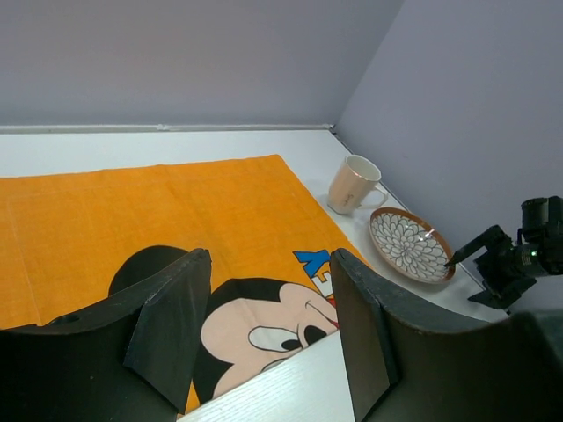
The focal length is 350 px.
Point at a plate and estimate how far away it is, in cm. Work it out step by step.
Position in the image: (407, 242)
Endpoints: (376, 210), (446, 280)
Span in pixels = sqrt((446 - 376)**2 + (280 - 210)**2) = 99 px
True span ~ 20.2 cm
Distance from the camera = focal length * true span / span in pixels = 350 * 20.2 / 99 = 71.4 cm
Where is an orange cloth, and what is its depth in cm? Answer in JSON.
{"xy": [71, 228], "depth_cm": 48.8}
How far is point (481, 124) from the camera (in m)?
0.76
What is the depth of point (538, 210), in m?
0.54
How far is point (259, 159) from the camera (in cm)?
78.1
